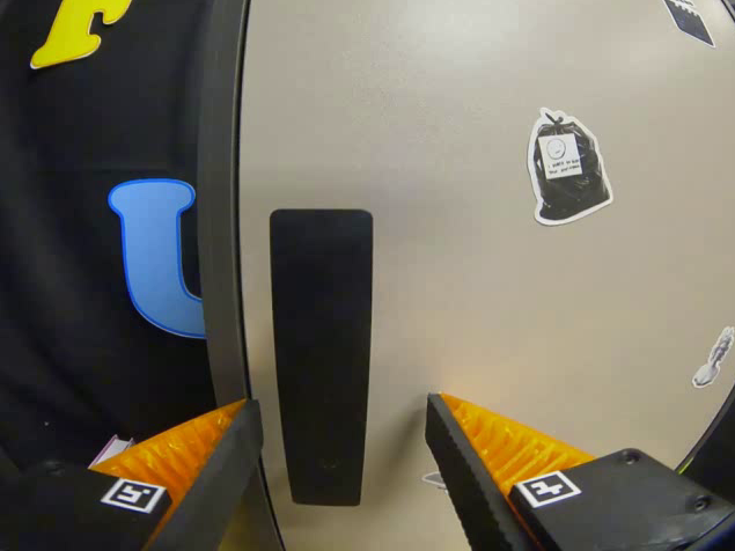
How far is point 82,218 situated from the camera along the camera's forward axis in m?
0.477

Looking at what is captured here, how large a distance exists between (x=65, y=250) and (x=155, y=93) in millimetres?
331

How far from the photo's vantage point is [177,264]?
51.1cm

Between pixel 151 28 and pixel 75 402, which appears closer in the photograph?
pixel 151 28

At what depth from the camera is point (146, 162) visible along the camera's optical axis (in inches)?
18.95

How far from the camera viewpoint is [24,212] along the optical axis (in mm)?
439

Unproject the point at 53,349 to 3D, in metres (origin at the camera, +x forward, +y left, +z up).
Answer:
(0.496, 0.552, -0.170)

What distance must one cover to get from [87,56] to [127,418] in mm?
750

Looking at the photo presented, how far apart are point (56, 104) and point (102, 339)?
0.474m

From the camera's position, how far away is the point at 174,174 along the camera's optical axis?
1.630ft

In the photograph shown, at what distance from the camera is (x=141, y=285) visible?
20.17 inches

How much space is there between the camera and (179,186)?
498mm

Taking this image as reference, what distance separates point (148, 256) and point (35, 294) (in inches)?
10.13

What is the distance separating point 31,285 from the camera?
1.523 ft

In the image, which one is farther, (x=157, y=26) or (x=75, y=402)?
(x=75, y=402)

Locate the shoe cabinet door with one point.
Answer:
(507, 98)

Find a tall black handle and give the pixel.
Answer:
[320,354]

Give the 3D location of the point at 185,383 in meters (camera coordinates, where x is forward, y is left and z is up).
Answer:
(0.564, 0.300, -0.216)
